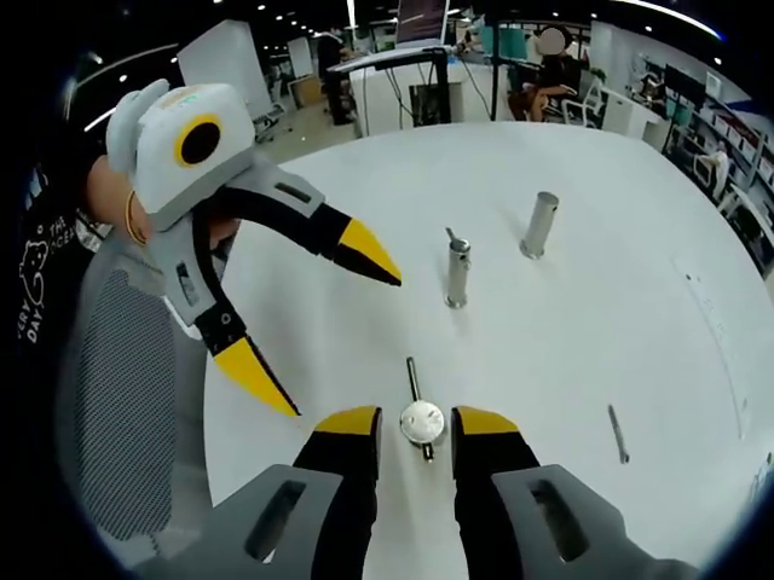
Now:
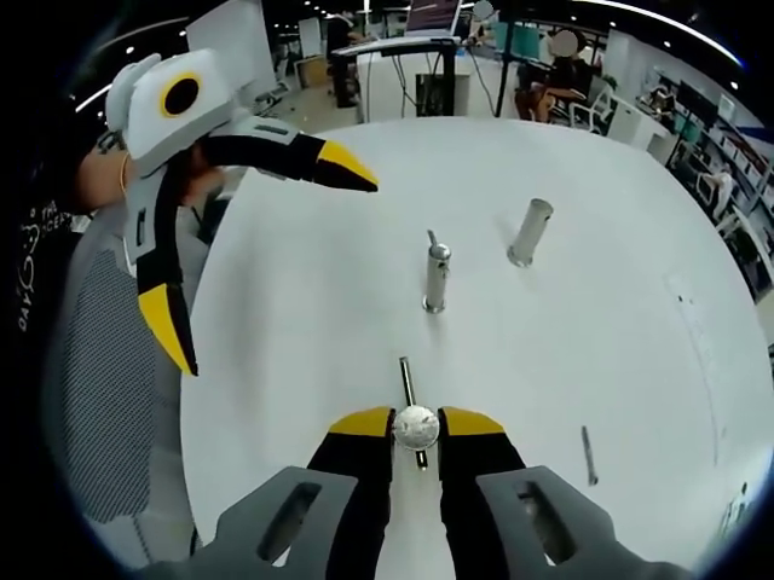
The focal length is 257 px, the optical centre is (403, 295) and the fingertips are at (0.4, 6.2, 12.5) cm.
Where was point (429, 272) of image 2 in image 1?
[451, 265]
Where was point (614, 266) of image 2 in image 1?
[622, 250]
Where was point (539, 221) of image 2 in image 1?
[548, 213]
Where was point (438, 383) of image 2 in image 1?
[464, 373]
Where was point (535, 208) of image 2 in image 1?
[542, 201]
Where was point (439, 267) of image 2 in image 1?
[461, 259]
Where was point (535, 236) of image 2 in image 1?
[545, 228]
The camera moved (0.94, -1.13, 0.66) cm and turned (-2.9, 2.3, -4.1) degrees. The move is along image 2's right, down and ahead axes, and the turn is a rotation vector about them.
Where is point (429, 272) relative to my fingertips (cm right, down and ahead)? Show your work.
In image 1: (451, 265)
Lens distortion: small
With the camera's turn undone = (451, 265) rotated by (2.9, -2.3, 4.1) degrees = (443, 255)
Parallax in y = 255 − 272 = -17 px
Pixels from centre = 255 − 295 = -40 px
Depth = (focal length × move down − pixels from centre × move ahead) / parallax = (257 × (-1.13) − (-40) × 0.66) / (-17) = (-290.41 − (-26.4)) / (-17) = -264.01 / (-17) = 15.5 cm
Right of the camera = (x − centre x) × depth / focal length = (429 − 403) × 15.5 / 257 = 1.6 cm
Down from the camera = (y − centre y) × depth / focal length = (272 − 295) × 15.5 / 257 = -1.4 cm
Offset = (right, down, depth) − fingertips = (1.6, -1.4, 15.5) − (0.4, 6.2, 12.5) = (1.2, -7.6, 3.0) cm
Is that point where the fingertips would close? no
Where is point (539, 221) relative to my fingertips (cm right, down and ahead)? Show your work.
In image 1: (548, 213)
Lens distortion: too large to triangulate
Depth ≈ 17.3 cm
Right of the camera ≈ 10.6 cm
Down from the camera ≈ -5.7 cm
Offset = (right, down, depth) − fingertips = (10.6, -5.7, 17.3) − (0.4, 6.2, 12.5) = (10.2, -11.9, 4.8) cm
Is that point where the fingertips would close? no
